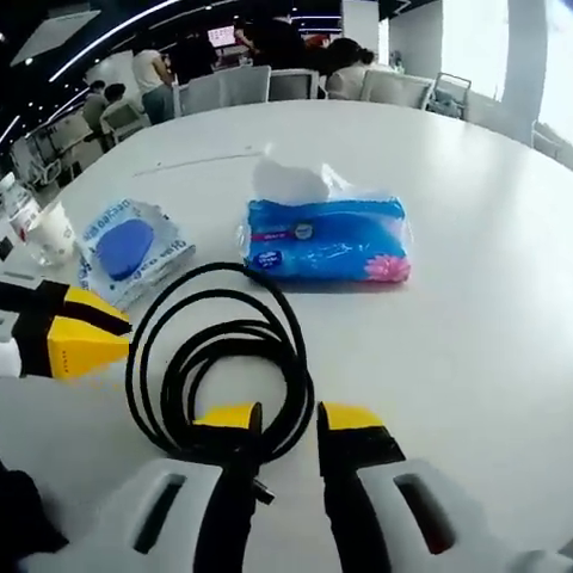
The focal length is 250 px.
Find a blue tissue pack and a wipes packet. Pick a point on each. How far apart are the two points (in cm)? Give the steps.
Blue tissue pack: at (327, 235), depth ~ 20.0 cm
Wipes packet: at (128, 252), depth ~ 24.3 cm
Offset in the image plane ~ 20.9 cm
Depth offset = 24.3 - 20.0 = 4.3 cm
Straight-line distance = sqrt(offset in the image plane**2 + depth offset**2) = sqrt(20.9**2 + 4.3**2) = 21.3 cm
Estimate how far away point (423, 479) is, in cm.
4.8
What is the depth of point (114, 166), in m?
0.546
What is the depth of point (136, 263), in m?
0.230
